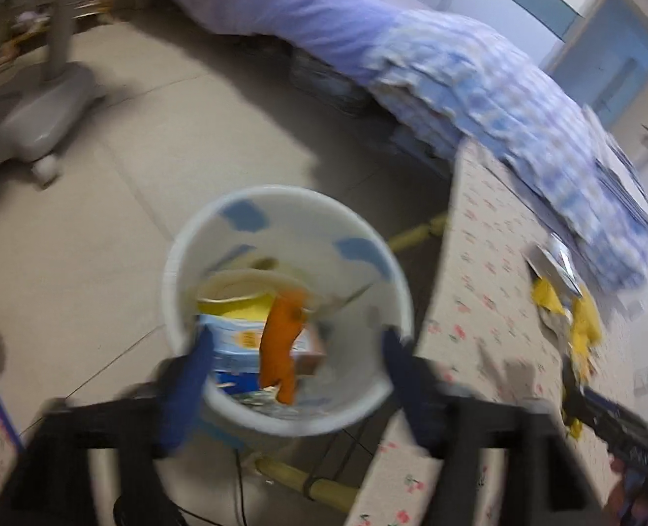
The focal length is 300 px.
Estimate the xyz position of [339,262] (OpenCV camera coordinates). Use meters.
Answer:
(0.015, -0.001, 0.287)

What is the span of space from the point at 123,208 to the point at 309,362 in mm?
460

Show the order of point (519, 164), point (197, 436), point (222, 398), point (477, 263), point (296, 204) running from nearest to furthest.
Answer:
point (222, 398)
point (296, 204)
point (477, 263)
point (197, 436)
point (519, 164)

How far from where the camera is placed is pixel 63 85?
404 mm

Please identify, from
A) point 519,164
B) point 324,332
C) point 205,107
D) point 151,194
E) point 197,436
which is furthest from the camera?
point 205,107

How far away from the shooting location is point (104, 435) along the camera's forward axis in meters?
0.051

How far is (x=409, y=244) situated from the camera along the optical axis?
22.78 inches

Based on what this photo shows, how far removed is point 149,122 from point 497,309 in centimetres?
78.2

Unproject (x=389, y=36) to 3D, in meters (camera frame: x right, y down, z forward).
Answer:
(0.135, -0.426, 0.448)

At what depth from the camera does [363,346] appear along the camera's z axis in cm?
26.0

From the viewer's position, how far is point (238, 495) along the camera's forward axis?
1.148 feet

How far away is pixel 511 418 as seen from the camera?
0.211ft

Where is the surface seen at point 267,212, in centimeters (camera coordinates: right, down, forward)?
(-4.7, -4.3, 24.9)

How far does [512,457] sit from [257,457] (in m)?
0.413

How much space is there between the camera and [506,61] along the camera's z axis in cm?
37.5

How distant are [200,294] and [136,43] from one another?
1102 millimetres

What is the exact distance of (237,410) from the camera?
0.152 meters

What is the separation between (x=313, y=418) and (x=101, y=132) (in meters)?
0.746

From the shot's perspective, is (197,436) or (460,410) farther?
(197,436)

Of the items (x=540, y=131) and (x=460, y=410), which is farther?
(x=540, y=131)

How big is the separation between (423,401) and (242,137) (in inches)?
28.59

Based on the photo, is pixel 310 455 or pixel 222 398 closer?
pixel 222 398

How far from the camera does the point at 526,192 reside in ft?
1.387
